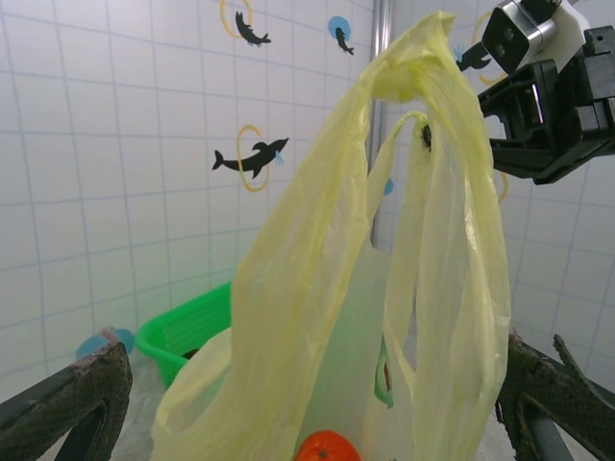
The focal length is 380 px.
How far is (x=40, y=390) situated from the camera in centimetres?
6.9

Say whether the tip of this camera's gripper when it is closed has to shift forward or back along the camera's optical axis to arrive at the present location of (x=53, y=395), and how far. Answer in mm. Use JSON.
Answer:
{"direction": "back", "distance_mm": 27}

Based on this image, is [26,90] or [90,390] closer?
[90,390]

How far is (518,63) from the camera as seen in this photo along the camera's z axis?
0.275 meters

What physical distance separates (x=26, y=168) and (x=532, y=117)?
0.583m

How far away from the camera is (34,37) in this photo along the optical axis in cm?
47.9

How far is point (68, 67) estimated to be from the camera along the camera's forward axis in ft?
1.673

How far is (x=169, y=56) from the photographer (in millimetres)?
595

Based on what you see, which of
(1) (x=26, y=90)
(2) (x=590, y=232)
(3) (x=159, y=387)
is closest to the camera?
(1) (x=26, y=90)

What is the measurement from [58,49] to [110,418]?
57.9 cm

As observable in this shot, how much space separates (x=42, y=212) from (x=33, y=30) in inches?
9.31

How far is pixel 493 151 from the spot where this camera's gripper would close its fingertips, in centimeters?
21.0

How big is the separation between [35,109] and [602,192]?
2.864ft

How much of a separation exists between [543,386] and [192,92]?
2.169 ft

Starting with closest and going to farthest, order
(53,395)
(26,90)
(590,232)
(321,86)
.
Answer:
(53,395), (26,90), (590,232), (321,86)

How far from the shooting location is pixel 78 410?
7.5cm

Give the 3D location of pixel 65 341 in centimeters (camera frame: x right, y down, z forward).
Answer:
(-37.0, 16.8, 57.3)

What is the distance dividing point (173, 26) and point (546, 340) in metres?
0.866

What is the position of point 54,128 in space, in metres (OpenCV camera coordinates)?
(-0.347, -0.143, 0.512)

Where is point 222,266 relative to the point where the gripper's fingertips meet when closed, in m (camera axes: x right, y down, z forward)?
(-0.165, 0.034, 0.641)

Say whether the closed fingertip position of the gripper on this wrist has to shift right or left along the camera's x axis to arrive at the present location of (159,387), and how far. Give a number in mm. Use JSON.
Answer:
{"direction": "left", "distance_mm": 222}

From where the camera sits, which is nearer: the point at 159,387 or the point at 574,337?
the point at 159,387

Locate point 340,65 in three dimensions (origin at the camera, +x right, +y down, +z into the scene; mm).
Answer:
(76, -372, 837)

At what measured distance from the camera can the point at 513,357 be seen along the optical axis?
0.086 metres

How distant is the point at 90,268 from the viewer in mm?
577

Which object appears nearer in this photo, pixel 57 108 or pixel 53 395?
pixel 53 395

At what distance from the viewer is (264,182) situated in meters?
0.765
